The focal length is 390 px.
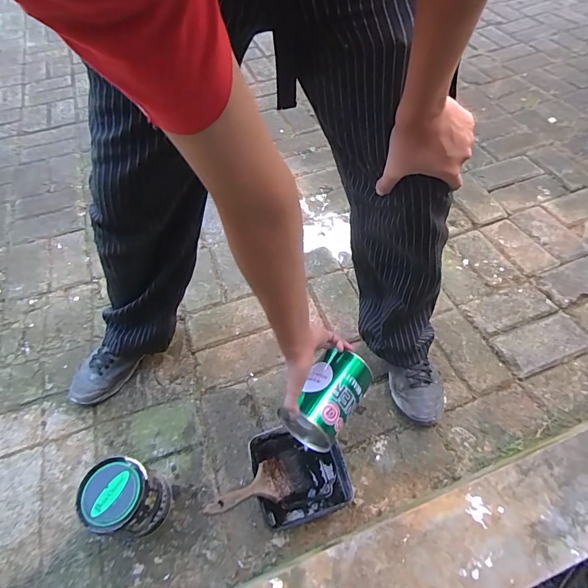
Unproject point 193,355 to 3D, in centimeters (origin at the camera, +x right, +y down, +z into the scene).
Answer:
(-23.2, 14.2, 88.5)

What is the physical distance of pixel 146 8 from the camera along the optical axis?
0.569 ft

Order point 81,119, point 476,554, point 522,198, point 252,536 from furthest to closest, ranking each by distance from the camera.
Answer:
point 81,119, point 522,198, point 252,536, point 476,554

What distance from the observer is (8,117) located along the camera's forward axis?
1558 mm

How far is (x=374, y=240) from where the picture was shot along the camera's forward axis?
62.7 cm

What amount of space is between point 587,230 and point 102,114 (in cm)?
121.5

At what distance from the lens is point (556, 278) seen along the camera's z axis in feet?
3.179

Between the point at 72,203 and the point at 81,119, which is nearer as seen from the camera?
the point at 72,203

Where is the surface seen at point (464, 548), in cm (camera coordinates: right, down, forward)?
(22.6, 33.6, 50.9)

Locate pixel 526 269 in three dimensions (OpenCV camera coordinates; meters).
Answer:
(0.605, -0.065, 1.003)

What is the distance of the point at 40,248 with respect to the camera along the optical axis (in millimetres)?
1105

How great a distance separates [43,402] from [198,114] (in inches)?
33.09

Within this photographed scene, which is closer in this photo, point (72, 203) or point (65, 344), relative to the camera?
point (65, 344)

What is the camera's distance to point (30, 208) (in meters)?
1.229

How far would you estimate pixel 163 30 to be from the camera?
183 millimetres

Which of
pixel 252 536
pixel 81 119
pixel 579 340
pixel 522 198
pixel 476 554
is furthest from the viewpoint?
pixel 81 119

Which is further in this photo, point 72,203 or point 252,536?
point 72,203

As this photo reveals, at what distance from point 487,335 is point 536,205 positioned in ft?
1.700

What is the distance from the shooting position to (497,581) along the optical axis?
48.6cm

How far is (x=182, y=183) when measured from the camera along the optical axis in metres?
0.571

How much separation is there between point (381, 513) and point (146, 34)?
0.743m

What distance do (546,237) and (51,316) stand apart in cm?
133.4

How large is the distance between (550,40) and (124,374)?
7.383 ft
